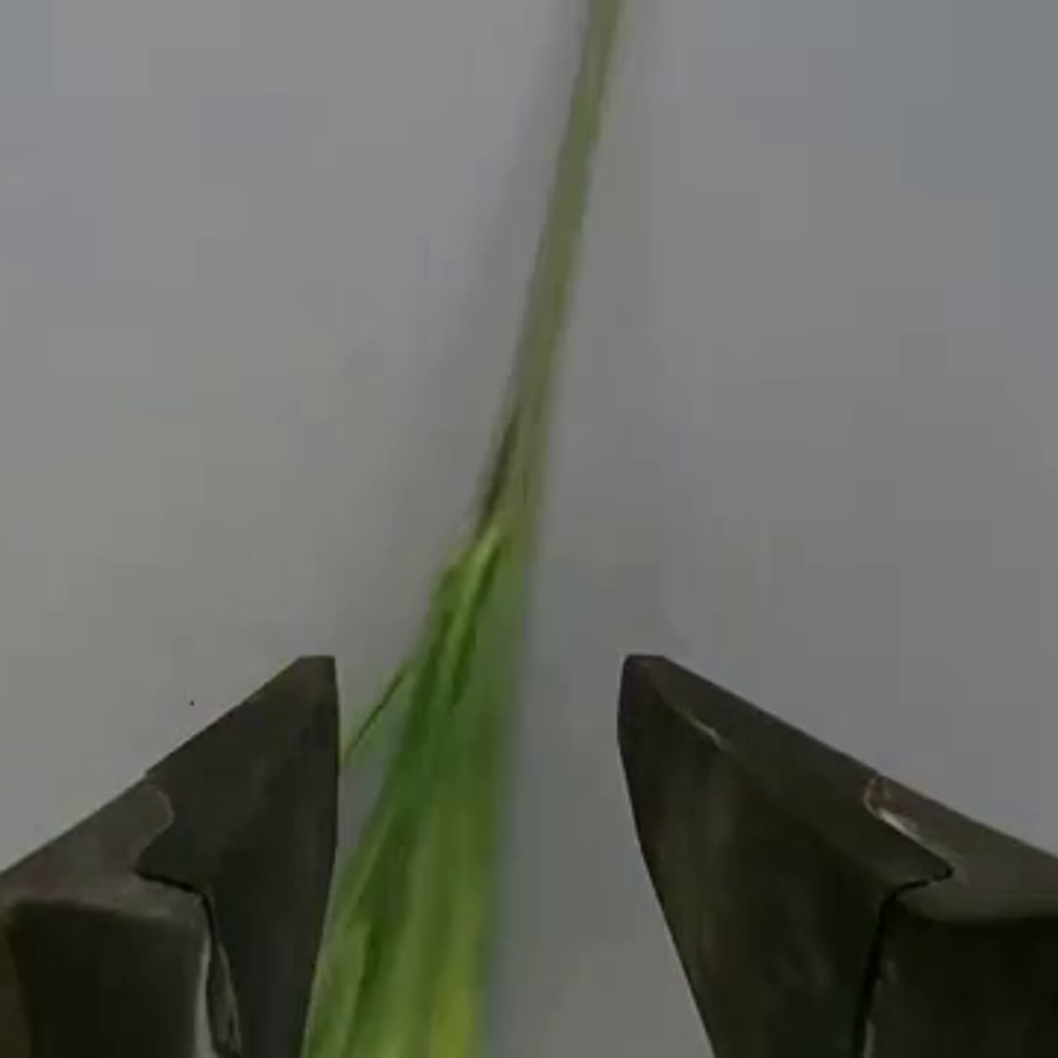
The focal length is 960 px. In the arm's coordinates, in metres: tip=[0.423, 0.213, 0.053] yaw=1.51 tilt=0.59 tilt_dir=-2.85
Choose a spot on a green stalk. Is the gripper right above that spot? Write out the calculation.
Green stalk: pixel (456, 677)
Going straight down, the gripper lands at: (519, 712)
Gap right in the picture: about -0.009 m
Gap up in the picture: about 0.005 m
Picture right, in the arm's axes = (cos(yaw), sin(yaw)) = (cos(1.51), sin(1.51)) = (0.061, 0.998)
Picture up, in the arm's axes = (-sin(yaw), cos(yaw)) = (-0.998, 0.061)
Move = gap right * picture right + gap up * picture up = -0.009 * (0.061, 0.998) + 0.005 * (-0.998, 0.061) = (-0.006, -0.009) m
Goal = tip + move = (0.423, 0.213) + (-0.006, -0.009) = (0.417, 0.204) m
Distance to move = sqrt((-0.006)^2 + (-0.009)^2) = 0.011 m
Lined up (within 0.02 m)? 0.011 < 0.02, so yes
